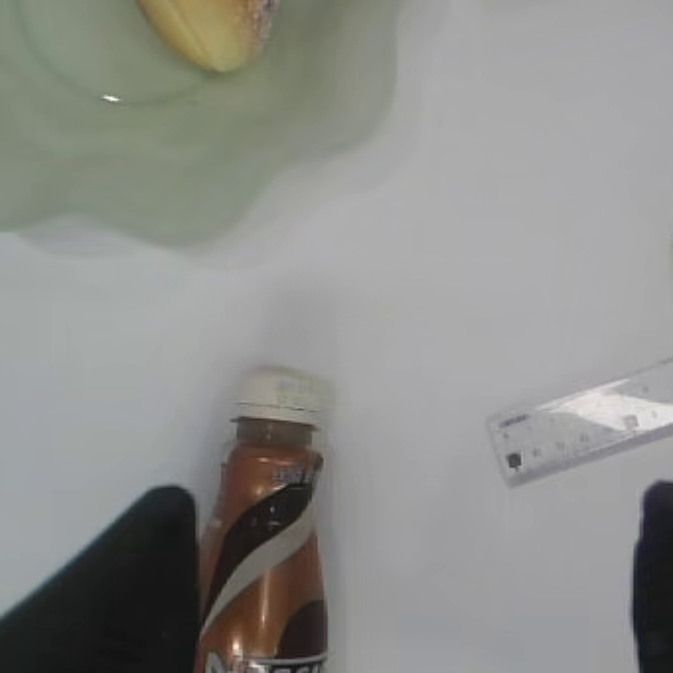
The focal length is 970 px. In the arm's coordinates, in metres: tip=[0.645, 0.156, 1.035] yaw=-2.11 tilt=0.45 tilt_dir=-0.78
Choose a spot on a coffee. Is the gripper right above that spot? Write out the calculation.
Coffee: at (255, 648)
Where the gripper would land: (333, 422)
Error right in the picture: about -0.027 m
Error up in the picture: about -0.071 m
Picture right, in the arm's axes = (cos(yaw), sin(yaw)) = (cos(-2.11), sin(-2.11)) = (-0.513, -0.858)
Picture up, in the arm's axes = (-sin(yaw), cos(yaw)) = (0.858, -0.513)
Move = error right * picture right + error up * picture up = -0.027 * (-0.513, -0.858) + (-0.071) * (0.858, -0.513) = (-0.047, 0.060) m
New position = tip + move = (0.645, 0.156) + (-0.047, 0.060) = (0.598, 0.216) m
Length of the move = sqrt((-0.047)^2 + 0.060^2) = 0.076 m
Lined up (within 0.02 m)? 0.076 >= 0.02, so no
